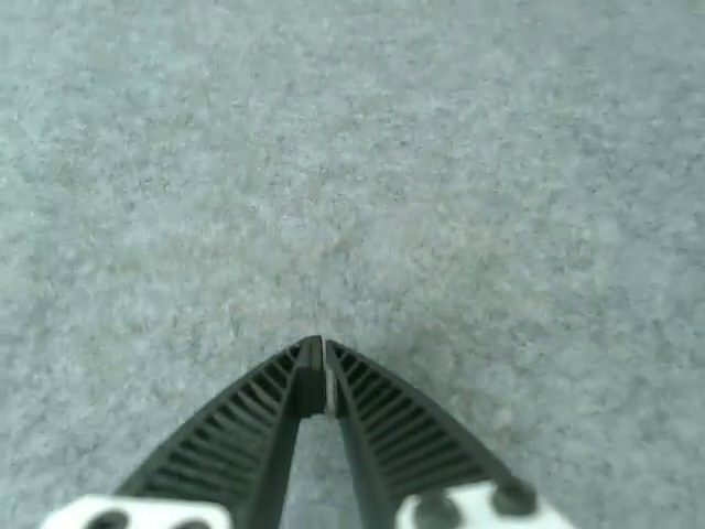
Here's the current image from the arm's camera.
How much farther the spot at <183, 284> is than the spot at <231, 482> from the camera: 13.9 centimetres.
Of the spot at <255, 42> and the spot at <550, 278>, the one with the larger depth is the spot at <255, 42>.
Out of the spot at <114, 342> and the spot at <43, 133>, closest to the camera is the spot at <114, 342>.
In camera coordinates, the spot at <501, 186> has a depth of 27.2 centimetres.
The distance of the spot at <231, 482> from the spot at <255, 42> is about 31.6 centimetres.
